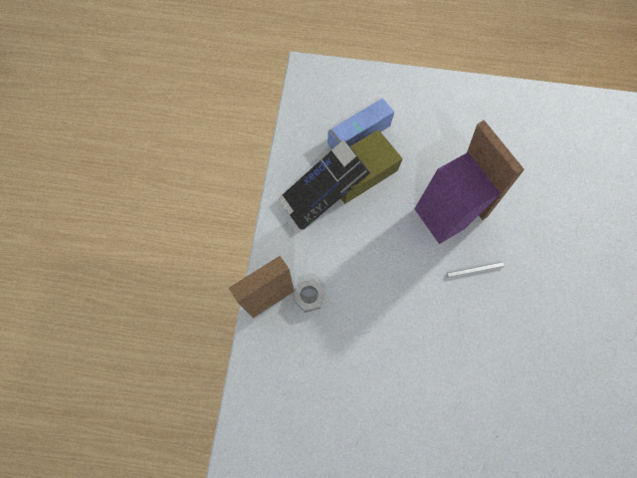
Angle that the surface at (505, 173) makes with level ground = 76°
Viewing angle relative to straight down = 18°
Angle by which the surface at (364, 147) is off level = 0°
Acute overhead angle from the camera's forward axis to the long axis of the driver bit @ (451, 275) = 77°
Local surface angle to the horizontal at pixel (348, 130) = 1°
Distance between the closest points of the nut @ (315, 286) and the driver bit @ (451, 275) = 5.7 inches
